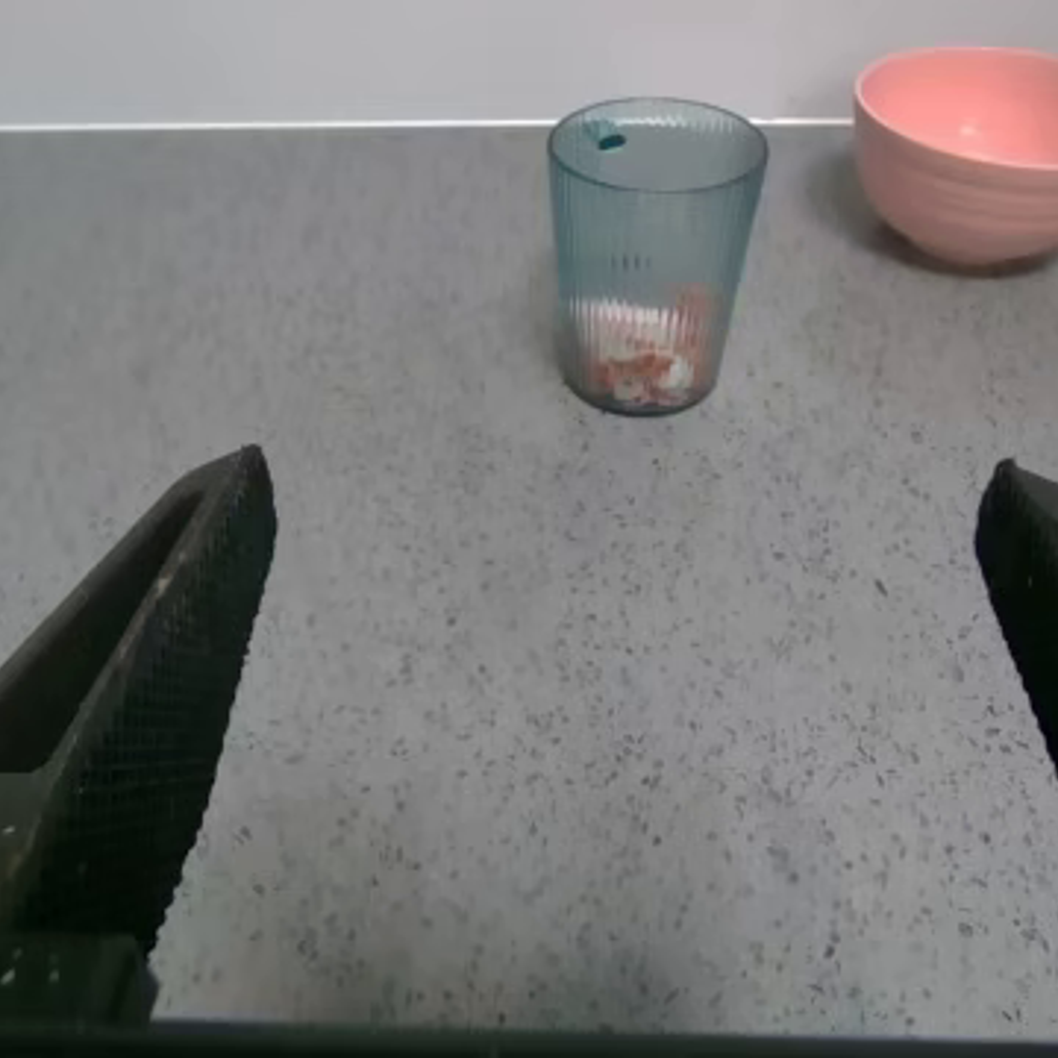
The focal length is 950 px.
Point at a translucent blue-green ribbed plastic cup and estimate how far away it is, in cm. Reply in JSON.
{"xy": [659, 160], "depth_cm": 40.9}
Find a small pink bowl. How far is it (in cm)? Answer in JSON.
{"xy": [1012, 136], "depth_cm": 52.7}
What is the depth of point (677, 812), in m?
0.286
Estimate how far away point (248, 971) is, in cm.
25.5
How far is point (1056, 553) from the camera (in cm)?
10.2
